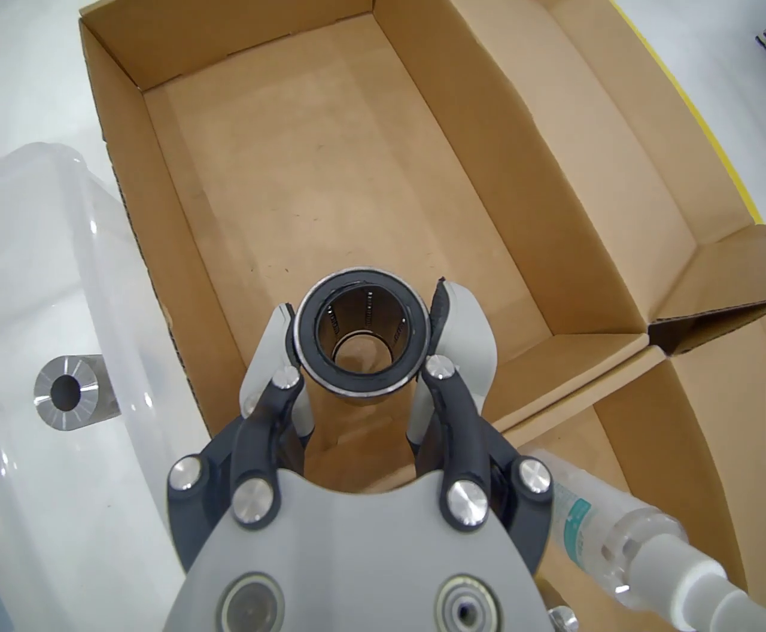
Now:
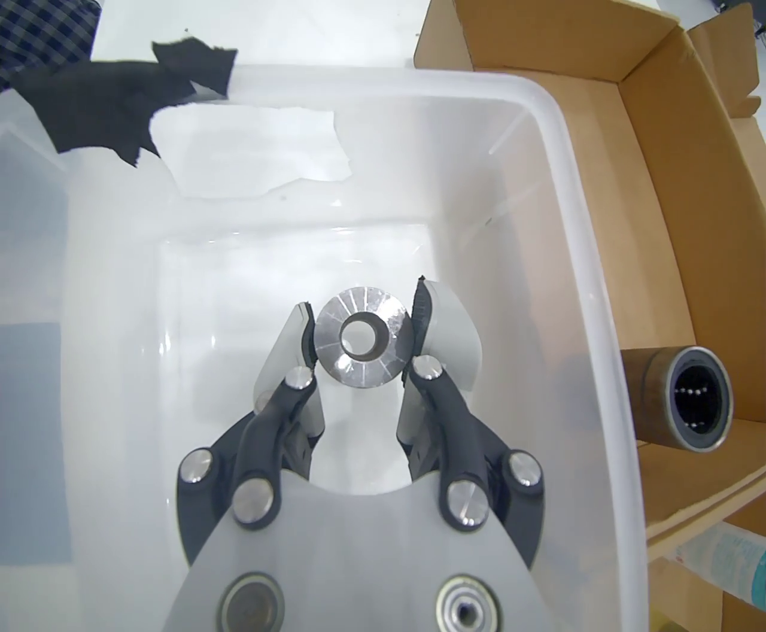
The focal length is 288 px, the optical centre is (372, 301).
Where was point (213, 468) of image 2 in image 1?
on the gripper
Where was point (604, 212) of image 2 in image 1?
[365, 163]
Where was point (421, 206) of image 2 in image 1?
hidden
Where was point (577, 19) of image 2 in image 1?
out of view
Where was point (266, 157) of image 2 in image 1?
out of view
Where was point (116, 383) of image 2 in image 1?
out of view
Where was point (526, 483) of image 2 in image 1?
on the gripper
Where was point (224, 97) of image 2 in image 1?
out of view
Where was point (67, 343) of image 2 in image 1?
out of view
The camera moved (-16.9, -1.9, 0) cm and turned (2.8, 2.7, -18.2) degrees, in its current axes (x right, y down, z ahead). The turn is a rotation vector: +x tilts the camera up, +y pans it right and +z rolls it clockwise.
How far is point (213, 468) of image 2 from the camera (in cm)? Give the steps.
In image 1: it moves with the camera, so can't triangulate
Depth ≈ 6.8 cm
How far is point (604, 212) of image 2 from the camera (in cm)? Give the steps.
In image 1: (365, 163)
Lens distortion: too large to triangulate
Depth ≈ 21.4 cm
